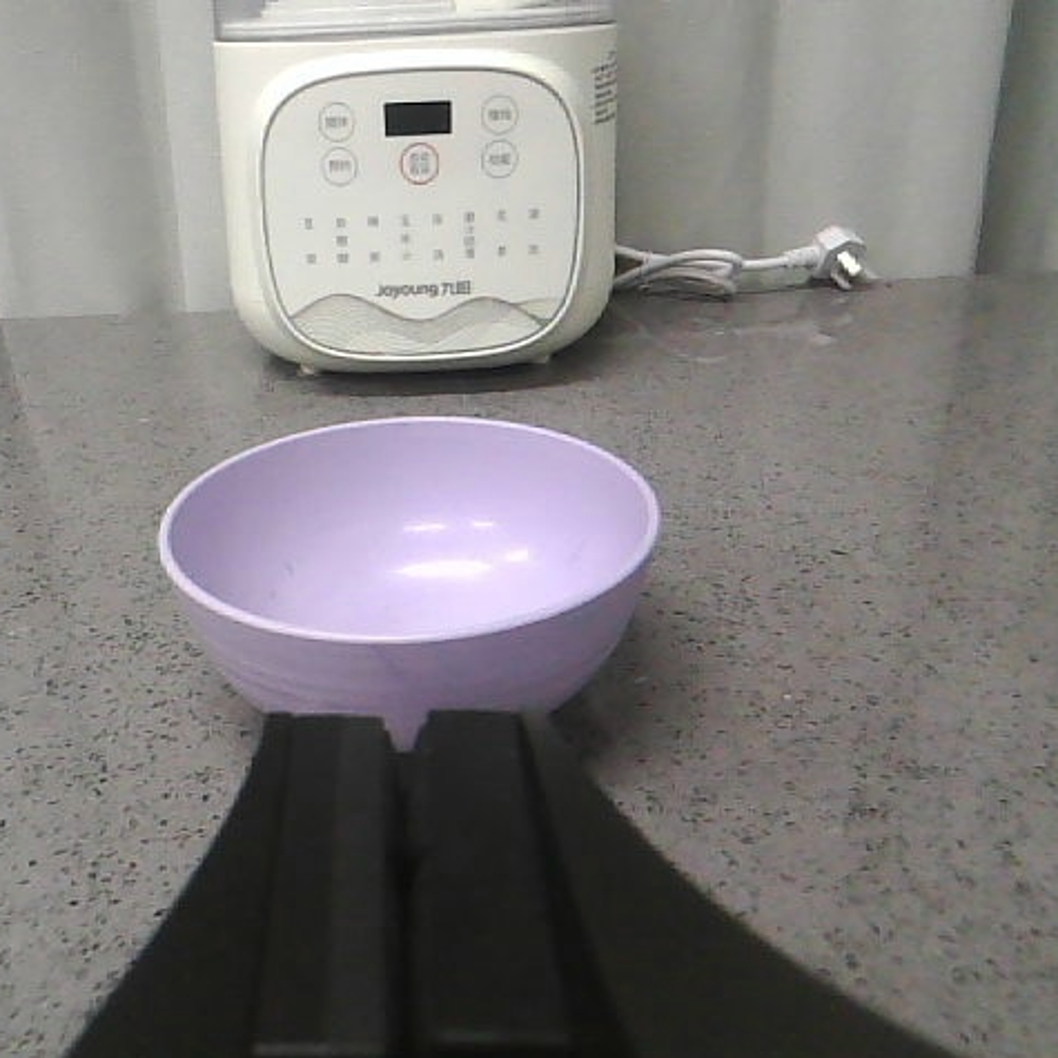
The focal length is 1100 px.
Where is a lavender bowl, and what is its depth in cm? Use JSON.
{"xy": [395, 569], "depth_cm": 34.8}
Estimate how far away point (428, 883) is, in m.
0.08
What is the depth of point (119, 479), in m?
0.48
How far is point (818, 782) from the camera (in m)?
0.28
